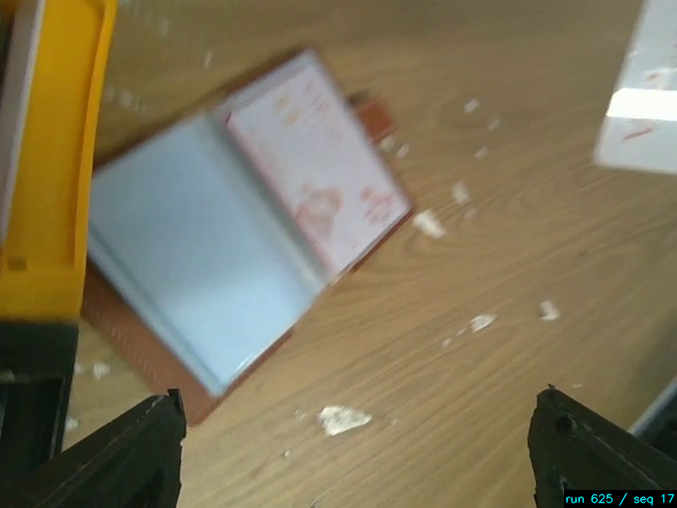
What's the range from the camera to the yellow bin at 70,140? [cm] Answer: 15 cm.
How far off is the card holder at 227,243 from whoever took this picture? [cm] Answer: 20 cm.
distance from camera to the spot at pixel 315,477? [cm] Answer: 22 cm.
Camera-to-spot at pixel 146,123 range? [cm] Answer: 20 cm.
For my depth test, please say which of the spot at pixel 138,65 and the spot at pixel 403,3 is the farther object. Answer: The spot at pixel 403,3.
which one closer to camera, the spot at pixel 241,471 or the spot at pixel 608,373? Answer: The spot at pixel 241,471.
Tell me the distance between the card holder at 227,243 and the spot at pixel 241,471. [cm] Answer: 10 cm.
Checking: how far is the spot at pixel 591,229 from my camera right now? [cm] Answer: 37 cm.
